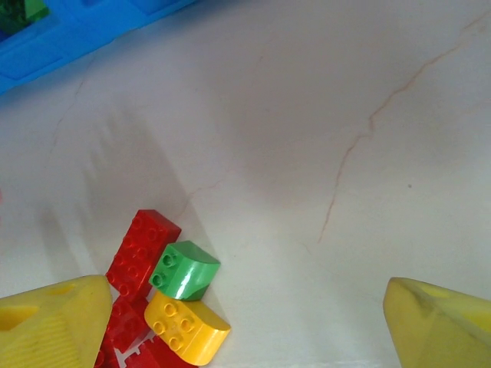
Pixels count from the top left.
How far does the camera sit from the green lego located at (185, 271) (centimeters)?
It's roughly 21 cm from the lens.
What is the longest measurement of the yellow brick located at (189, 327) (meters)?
It measures roughly 0.06 m.
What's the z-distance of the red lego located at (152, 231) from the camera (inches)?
It's 9 in away.
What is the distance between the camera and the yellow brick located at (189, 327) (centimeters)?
Maybe 21 cm.
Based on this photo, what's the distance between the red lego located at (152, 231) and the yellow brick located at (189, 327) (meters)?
Just about 0.07 m.
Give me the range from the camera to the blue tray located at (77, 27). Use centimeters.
Roughly 23 cm from the viewpoint.
